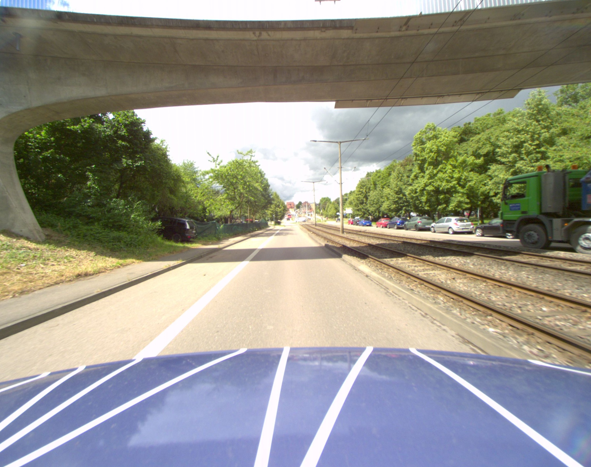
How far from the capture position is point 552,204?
9.21 meters

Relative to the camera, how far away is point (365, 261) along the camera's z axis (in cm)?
971

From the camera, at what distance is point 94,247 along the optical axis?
33.5 feet

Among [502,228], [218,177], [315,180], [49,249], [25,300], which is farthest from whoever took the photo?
[315,180]

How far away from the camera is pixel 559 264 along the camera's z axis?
7837 mm

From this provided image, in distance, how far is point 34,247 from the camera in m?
8.34

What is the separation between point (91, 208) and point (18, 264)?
7.52 meters

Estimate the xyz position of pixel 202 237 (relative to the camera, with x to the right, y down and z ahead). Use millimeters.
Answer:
(-7388, 335, 19115)

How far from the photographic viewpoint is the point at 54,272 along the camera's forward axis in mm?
6971

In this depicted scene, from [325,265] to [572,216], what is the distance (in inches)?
359

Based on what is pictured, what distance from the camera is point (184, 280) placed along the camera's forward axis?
735 centimetres

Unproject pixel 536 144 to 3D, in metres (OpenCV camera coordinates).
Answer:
(16.79, -6.27, 17.56)

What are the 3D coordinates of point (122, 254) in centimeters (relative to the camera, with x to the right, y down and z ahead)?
(-749, 88, 1033)

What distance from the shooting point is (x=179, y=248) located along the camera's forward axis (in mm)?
13386

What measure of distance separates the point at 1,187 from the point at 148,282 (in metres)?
7.06

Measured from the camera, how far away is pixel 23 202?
8928 mm

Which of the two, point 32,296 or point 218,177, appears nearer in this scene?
point 32,296

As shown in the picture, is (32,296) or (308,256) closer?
(32,296)

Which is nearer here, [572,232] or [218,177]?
[572,232]

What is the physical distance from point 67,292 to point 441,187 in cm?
3099

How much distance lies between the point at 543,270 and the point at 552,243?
3.76 m

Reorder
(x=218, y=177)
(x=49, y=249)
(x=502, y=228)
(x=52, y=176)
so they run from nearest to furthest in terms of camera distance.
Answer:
(x=49, y=249), (x=52, y=176), (x=502, y=228), (x=218, y=177)

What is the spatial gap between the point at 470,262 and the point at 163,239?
16343mm
